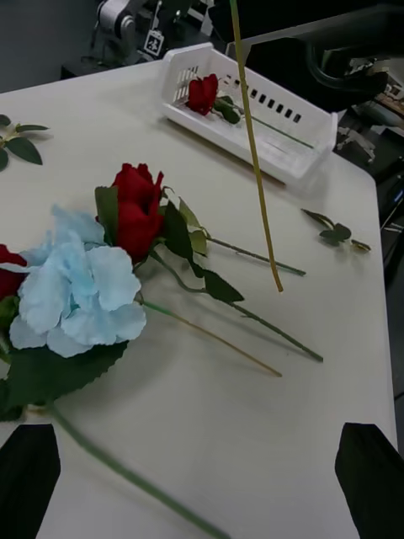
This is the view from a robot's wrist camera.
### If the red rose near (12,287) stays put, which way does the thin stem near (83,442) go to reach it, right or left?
left

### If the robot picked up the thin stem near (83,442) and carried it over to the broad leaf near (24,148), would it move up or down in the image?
up

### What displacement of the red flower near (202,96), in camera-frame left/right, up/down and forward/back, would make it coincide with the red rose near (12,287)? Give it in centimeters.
left by 15.7, down by 40.0 and back by 46.5

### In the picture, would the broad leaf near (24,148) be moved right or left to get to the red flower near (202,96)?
right

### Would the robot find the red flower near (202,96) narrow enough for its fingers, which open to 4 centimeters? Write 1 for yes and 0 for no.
0

